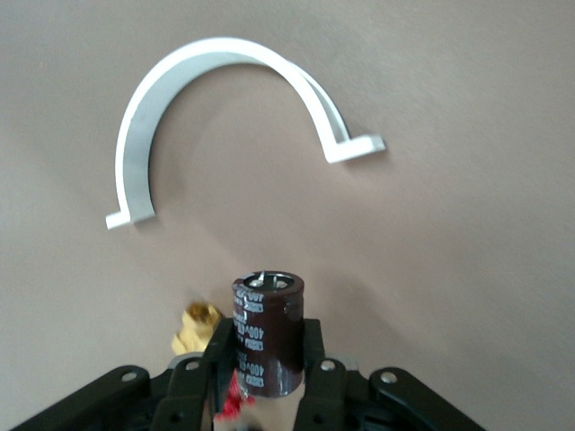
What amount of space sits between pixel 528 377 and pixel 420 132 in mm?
142

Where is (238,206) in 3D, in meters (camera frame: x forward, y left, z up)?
(0.236, 0.035, 0.009)

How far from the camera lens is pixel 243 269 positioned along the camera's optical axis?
0.24 metres

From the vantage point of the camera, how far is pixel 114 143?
27.1 centimetres

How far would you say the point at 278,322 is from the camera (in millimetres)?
133

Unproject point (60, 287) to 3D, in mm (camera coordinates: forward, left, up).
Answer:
(324, 216, -64)

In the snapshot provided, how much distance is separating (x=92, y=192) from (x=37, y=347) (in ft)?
0.63

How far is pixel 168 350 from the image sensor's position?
11.13 inches

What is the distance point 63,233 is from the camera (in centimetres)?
31.1

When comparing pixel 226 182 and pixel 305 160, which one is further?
pixel 226 182

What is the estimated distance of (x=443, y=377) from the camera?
20.1cm

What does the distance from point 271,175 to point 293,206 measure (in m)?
0.02

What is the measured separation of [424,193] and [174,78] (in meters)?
0.17

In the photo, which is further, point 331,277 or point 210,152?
point 210,152

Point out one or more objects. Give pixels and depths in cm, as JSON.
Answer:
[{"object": "electrolytic capacitor", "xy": [267, 334], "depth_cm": 13.3}, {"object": "white curved bracket", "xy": [137, 160], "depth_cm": 24.8}]

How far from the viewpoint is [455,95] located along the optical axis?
0.579 feet

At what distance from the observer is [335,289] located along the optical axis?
218 mm

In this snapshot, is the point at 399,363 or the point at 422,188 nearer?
the point at 422,188
